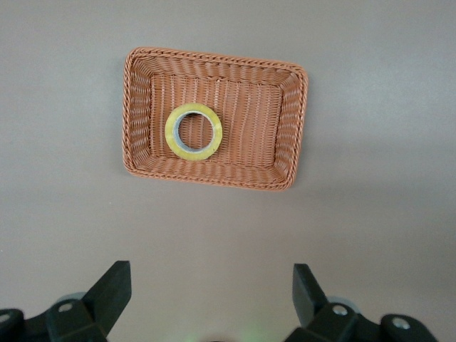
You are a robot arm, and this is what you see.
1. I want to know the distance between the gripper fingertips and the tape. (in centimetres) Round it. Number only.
41
